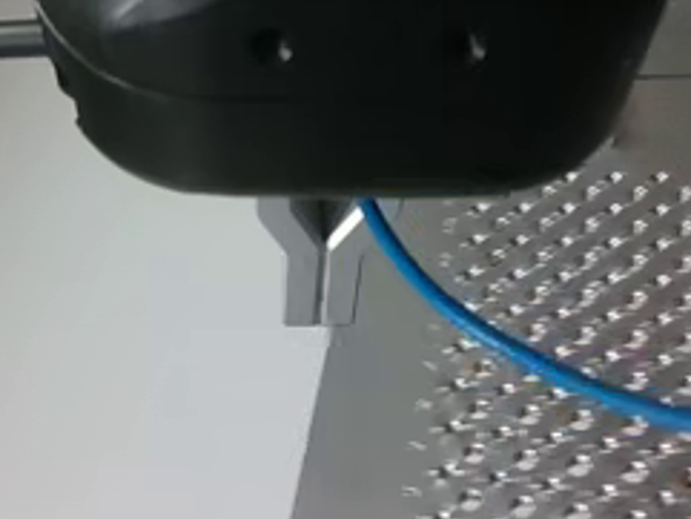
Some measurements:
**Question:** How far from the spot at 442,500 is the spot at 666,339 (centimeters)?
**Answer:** about 11.6 centimeters

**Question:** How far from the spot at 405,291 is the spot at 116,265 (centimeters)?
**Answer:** about 103.6 centimeters

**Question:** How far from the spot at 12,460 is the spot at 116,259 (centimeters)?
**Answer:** about 35.4 centimeters

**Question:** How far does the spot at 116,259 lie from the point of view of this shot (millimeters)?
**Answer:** about 1382 millimeters

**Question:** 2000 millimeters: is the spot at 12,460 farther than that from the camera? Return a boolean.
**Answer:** false

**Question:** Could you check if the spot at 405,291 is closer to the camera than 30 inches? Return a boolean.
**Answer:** true

